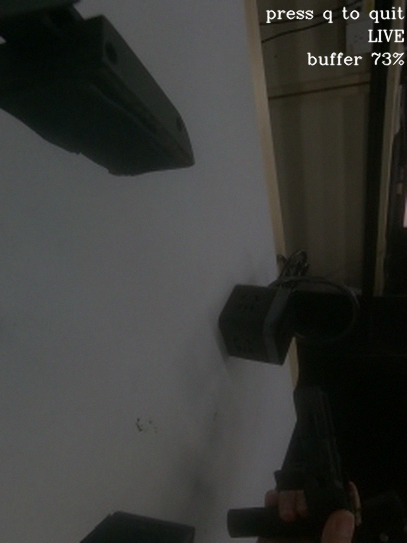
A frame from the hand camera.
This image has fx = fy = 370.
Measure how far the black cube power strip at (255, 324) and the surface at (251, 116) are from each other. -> 21.1cm
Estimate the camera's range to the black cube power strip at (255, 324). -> 33.7cm
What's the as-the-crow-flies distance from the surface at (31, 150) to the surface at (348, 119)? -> 143.4cm
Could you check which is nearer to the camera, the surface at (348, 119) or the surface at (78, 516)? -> the surface at (78, 516)
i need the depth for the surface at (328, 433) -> 28.4cm
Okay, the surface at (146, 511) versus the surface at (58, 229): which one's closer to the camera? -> the surface at (58, 229)
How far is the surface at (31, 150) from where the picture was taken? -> 17.2cm
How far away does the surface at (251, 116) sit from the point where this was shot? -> 38.7cm
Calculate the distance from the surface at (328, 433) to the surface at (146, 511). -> 15.5cm
